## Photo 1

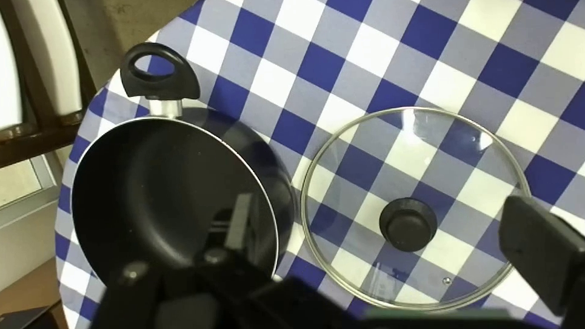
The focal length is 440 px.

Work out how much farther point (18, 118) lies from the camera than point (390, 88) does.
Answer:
Approximately 12.6 inches.
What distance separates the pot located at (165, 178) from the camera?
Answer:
I'd estimate 23.0 inches.
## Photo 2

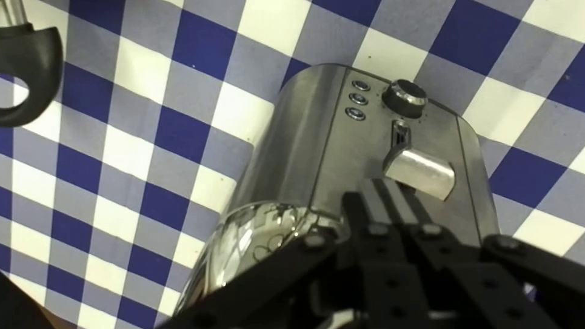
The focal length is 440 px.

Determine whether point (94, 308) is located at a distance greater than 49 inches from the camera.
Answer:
no
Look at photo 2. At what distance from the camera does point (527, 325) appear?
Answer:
I'd say 3.3 inches.
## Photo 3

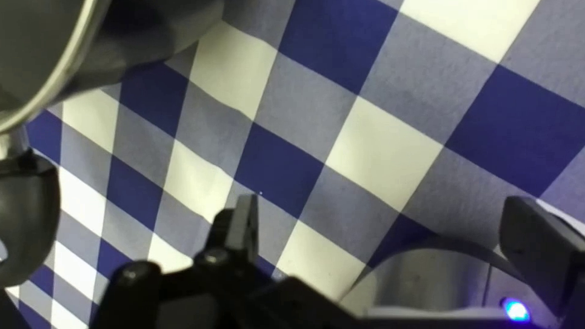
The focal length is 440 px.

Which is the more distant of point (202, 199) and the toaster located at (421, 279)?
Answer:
Point (202, 199) is the more distant one.
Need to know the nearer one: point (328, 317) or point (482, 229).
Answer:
Point (328, 317) is nearer the lens.
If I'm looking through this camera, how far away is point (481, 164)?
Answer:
About 7.4 inches from the camera.
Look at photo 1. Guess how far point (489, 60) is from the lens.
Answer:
It's about 17.5 inches away.
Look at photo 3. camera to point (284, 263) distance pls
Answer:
That's 10.4 inches.
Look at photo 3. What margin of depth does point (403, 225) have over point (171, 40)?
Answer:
About 1.8 inches.
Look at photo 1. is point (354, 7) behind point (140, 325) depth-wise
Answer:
yes
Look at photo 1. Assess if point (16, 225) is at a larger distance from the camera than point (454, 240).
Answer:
yes
